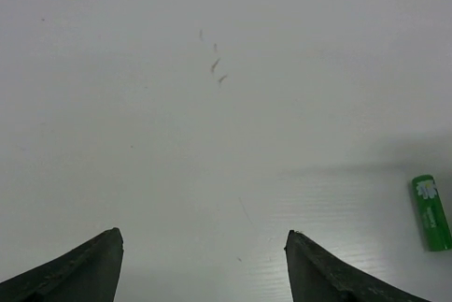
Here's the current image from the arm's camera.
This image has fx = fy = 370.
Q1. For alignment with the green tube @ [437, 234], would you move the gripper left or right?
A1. right

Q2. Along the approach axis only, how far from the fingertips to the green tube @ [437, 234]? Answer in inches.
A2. 3.6 inches

